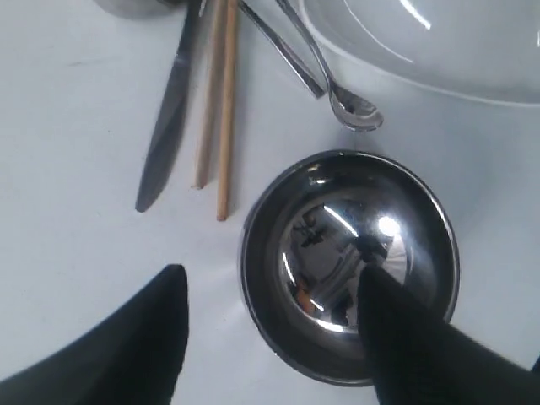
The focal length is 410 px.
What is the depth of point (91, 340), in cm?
7.8
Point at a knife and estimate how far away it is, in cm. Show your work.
Location: (167, 131)
Endpoints: (162, 103), (186, 110)
Span in pixels = √((186 - 162)² + (110 - 103)²) = 25 px
True span ≈ 1.6 cm
Depth = focal length · true span / span in pixels = 410 · 1.6 / 25 = 26.2 cm
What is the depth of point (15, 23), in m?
0.26
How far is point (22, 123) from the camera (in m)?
0.25
